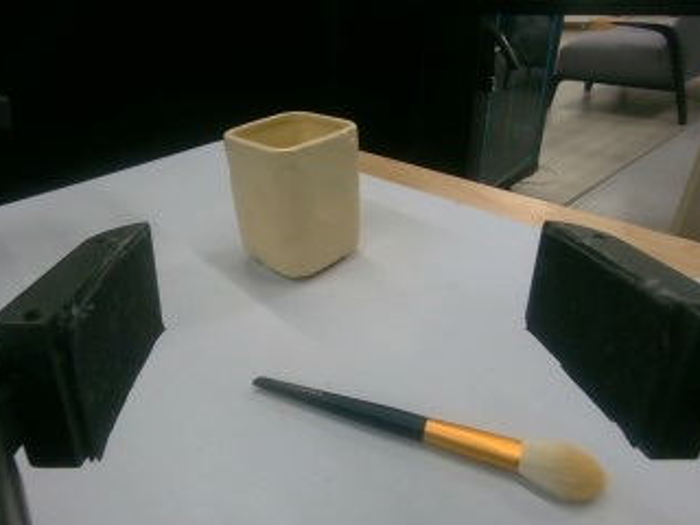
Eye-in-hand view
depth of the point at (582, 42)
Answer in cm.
311.2 cm
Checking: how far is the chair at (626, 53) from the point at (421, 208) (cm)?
315.6 cm
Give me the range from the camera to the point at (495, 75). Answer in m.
1.630 m
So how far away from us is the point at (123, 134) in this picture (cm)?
76.0 cm
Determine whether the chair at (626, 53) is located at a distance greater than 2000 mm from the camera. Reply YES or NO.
YES
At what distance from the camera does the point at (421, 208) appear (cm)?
48.7 cm
